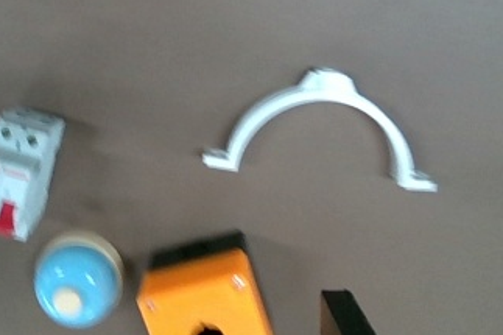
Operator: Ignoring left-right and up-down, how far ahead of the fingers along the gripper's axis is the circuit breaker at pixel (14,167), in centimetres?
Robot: 20.8 cm forward.
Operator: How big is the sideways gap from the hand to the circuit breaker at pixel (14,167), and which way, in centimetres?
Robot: Best guess: 9.1 cm to the left.
